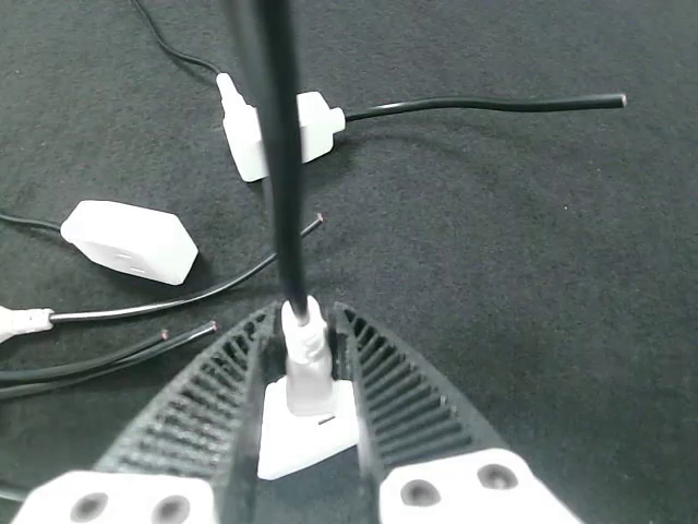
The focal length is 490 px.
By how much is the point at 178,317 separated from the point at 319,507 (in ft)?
0.310

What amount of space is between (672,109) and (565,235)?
9.6 centimetres

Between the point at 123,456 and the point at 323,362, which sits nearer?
the point at 123,456

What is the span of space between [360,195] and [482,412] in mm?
108

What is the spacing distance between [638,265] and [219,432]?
0.629 ft

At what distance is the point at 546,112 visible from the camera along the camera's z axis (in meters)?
0.250

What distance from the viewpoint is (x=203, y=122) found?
261mm

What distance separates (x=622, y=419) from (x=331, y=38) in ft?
0.779

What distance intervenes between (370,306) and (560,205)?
98 mm

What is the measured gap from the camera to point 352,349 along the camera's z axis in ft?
0.369

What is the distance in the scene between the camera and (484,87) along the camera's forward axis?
0.261 m

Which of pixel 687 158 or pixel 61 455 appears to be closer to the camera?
pixel 61 455

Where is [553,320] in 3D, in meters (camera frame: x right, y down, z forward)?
(0.085, 0.026, 0.200)

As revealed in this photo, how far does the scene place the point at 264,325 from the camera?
119mm

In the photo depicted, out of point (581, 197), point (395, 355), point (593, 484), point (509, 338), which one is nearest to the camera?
point (395, 355)

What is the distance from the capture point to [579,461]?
17.6 centimetres

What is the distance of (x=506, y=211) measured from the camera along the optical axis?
225mm

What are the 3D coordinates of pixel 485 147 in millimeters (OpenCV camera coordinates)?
(70, -52, 242)

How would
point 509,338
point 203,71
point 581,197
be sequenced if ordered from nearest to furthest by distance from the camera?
point 509,338 → point 581,197 → point 203,71

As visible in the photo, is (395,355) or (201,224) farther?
(201,224)

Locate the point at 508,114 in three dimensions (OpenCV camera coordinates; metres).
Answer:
(0.084, -0.071, 0.251)

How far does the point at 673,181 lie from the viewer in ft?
0.744

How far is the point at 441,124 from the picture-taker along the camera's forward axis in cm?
25.1
